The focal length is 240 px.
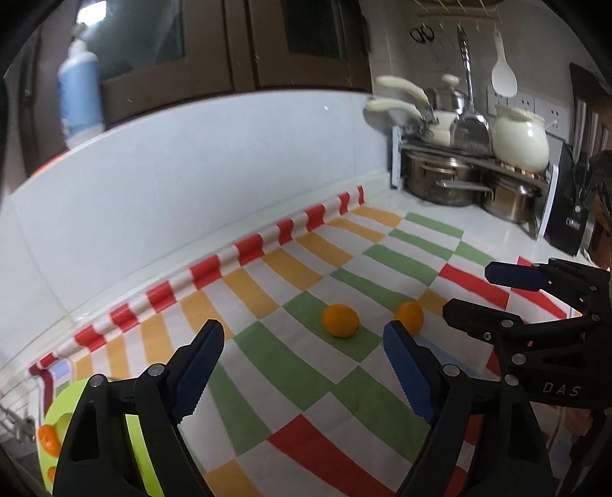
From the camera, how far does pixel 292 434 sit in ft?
0.494

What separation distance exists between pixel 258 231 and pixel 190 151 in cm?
15.7

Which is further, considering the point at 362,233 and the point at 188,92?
the point at 362,233

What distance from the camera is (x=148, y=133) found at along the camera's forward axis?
206 mm

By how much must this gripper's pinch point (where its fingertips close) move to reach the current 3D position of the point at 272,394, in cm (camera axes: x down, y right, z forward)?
(8.4, -2.7, 5.3)

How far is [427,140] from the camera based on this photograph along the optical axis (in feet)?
1.459

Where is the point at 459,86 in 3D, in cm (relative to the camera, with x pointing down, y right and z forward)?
(-41.0, 36.8, 34.5)

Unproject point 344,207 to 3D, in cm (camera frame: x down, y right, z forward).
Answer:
(-10.5, 8.2, 45.7)

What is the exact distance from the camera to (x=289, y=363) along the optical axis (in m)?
0.210

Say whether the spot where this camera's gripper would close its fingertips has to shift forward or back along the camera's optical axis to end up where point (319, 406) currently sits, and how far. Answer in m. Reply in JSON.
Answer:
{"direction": "forward", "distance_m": 0.040}

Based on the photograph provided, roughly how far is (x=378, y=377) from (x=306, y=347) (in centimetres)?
7.7

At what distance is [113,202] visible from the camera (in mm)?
209

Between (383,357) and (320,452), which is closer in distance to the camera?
(320,452)

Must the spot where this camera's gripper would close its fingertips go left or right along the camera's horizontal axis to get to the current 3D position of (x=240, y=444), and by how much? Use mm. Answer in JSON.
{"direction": "left", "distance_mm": 51}

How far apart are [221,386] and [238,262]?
0.192 m

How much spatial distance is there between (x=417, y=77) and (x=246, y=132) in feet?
1.898

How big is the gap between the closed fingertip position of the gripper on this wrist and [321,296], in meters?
0.153

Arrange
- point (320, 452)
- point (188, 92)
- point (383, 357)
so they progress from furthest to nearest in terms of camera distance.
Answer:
point (188, 92), point (383, 357), point (320, 452)

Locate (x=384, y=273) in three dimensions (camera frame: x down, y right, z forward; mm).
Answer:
(18, 109, 301)

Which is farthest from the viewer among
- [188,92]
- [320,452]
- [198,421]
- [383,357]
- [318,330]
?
[188,92]

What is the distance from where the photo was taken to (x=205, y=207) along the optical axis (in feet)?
0.984

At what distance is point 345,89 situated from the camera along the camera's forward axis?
444 millimetres

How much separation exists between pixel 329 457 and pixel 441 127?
586mm

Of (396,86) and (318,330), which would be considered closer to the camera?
(318,330)

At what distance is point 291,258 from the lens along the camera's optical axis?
1.159 feet

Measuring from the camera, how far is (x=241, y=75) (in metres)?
0.297

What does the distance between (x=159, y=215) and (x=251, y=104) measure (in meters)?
0.199
